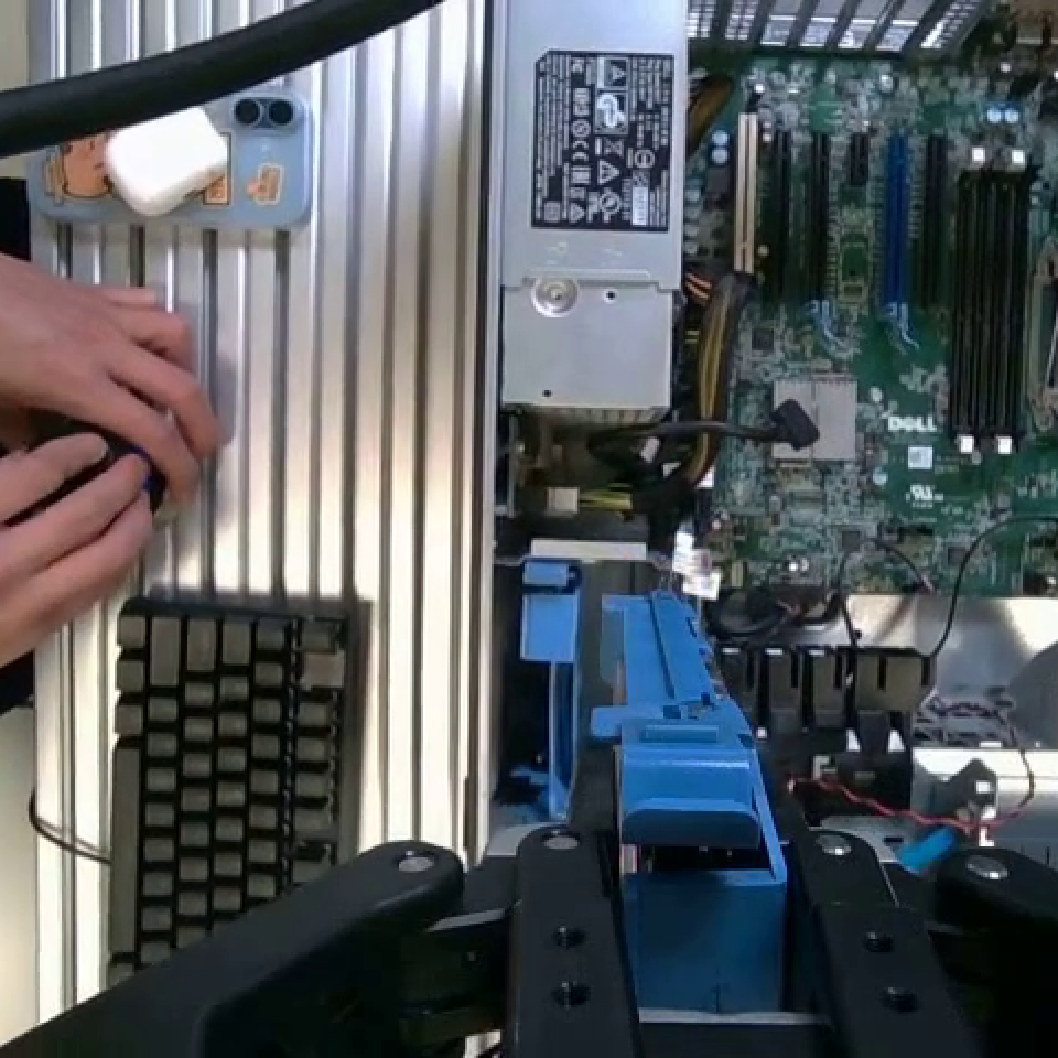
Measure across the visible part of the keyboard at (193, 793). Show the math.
True size: about 12.2 cm
Opposite edges: (114, 790), (338, 800)
Size in the image = sqrt((338 - 114)^2 + (800 - 790)^2) = 224 px
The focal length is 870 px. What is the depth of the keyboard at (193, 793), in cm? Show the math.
Depth = focal length * true size / size in the image = 870 * 12.2 / 224 = 47.4 cm
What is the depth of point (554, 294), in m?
0.320
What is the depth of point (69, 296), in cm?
43.5
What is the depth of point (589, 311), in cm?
31.9
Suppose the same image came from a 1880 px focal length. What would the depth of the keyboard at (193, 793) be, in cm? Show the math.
Depth = focal length * true size / size in the image = 1880 * 12.2 / 224 = 102.4 cm
